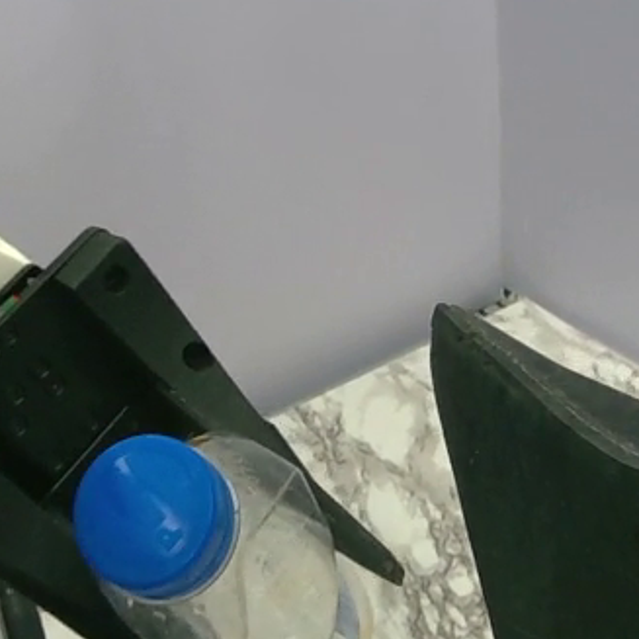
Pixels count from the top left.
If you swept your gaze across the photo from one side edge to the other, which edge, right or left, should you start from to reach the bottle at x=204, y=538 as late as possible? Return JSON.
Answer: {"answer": "right"}
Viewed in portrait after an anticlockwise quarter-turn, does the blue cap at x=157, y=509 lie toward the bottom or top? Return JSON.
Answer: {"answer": "bottom"}
